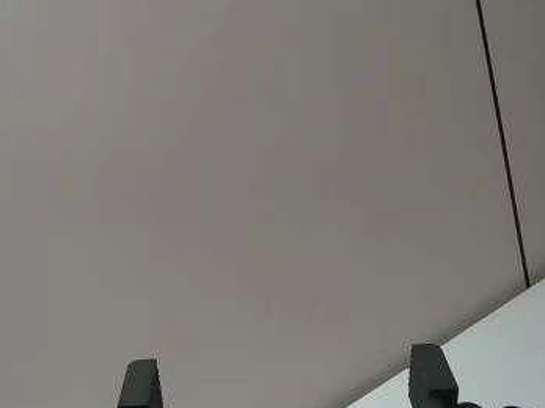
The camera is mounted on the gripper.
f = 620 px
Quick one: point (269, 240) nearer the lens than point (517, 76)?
yes

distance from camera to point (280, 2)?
401 millimeters

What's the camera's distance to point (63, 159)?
351 millimeters

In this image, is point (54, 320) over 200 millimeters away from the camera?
yes

